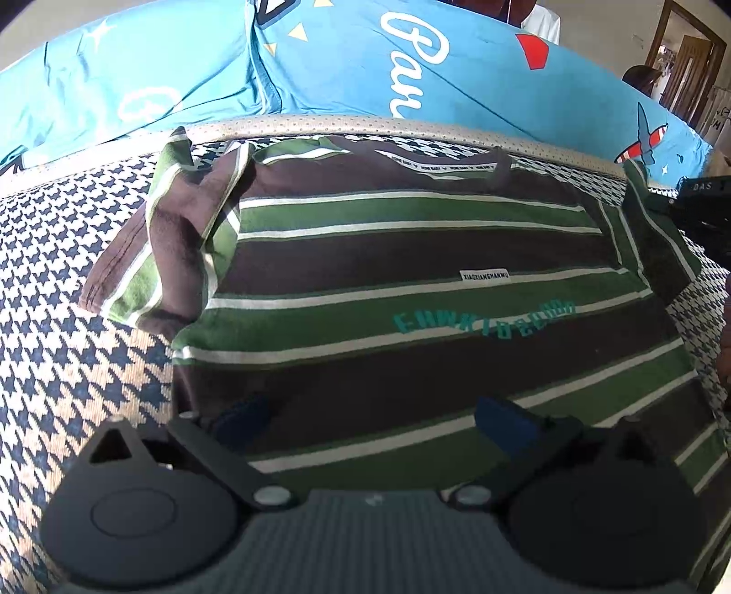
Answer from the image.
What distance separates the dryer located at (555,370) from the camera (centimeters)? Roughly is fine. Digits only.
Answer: Not in frame
Work out how far the spot at (323,412) is from the camera's viewpoint. Measure in centimeters. Roughly is fine. Digits only.
Answer: 15
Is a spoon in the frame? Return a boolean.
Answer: False
how much deeper in the frame is the spot at (605,138) than the spot at (210,141)
Measure in centimeters. Roughly is fine. Digits only.
Answer: 12
Where along the depth axis is the blue printed backrest located at (366,69), counting from the camera (centimeters)? Roughly is fine. Digits only.
Answer: 29
